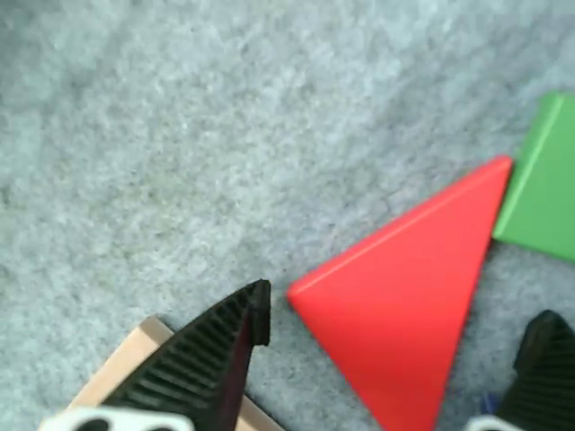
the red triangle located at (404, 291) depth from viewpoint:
10.6 centimetres
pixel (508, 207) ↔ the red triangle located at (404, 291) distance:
3.2 centimetres
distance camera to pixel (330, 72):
10.3 centimetres
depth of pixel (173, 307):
13.2 centimetres
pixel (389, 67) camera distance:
10.1 centimetres
